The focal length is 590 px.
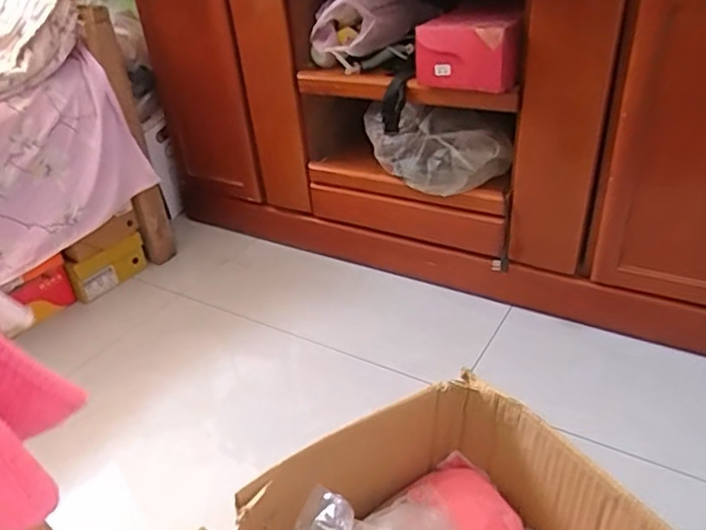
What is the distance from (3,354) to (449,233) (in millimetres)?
1280

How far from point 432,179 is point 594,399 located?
596mm

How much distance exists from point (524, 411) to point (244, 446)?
1.902 meters

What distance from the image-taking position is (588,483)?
18.35 inches

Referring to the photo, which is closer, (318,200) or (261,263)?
(318,200)

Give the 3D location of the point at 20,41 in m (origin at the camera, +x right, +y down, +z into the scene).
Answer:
(-0.747, -0.500, 1.322)

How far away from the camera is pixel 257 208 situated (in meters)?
1.706

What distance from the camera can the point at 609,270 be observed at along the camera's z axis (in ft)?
4.183

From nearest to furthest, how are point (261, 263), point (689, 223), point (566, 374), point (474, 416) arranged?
point (474, 416) → point (689, 223) → point (566, 374) → point (261, 263)

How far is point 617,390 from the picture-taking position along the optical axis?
1.276m

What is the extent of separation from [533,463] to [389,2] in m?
1.110

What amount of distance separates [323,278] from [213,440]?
3.299ft

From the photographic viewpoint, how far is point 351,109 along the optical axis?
1.400 metres

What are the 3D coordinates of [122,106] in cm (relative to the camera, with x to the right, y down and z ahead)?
(-56.4, -38.6, 143.8)

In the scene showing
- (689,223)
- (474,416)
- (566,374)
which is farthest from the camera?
(566,374)

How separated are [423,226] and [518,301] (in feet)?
0.952

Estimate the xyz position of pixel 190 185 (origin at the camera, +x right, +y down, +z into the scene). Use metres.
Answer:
(-0.500, -0.244, 1.805)

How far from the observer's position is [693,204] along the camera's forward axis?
116.5cm

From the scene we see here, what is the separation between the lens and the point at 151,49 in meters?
1.587

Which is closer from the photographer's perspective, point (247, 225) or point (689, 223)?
point (689, 223)

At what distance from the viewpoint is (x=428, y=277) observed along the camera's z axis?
1.518 meters

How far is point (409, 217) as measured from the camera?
1.438 metres

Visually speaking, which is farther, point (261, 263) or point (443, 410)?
point (261, 263)
